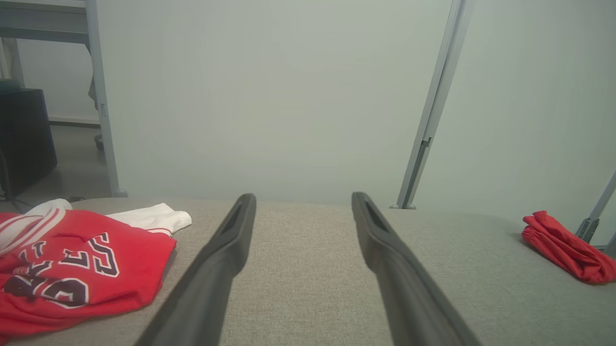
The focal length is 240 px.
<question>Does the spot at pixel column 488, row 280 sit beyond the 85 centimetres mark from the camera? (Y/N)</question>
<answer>N</answer>
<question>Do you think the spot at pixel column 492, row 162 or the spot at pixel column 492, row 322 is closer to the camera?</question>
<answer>the spot at pixel column 492, row 322</answer>
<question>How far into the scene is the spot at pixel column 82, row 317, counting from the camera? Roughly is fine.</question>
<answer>approx. 21 centimetres</answer>
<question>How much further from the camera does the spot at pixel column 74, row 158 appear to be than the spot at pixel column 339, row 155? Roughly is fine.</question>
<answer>approx. 88 centimetres</answer>
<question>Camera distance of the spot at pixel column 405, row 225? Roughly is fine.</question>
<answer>approx. 48 centimetres</answer>
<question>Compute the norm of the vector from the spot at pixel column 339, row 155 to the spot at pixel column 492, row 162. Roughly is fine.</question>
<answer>approx. 59 centimetres</answer>
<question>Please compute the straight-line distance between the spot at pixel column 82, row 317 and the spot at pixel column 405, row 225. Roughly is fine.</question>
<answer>approx. 49 centimetres</answer>
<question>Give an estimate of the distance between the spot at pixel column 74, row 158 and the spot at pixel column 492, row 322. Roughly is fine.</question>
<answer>approx. 239 centimetres</answer>
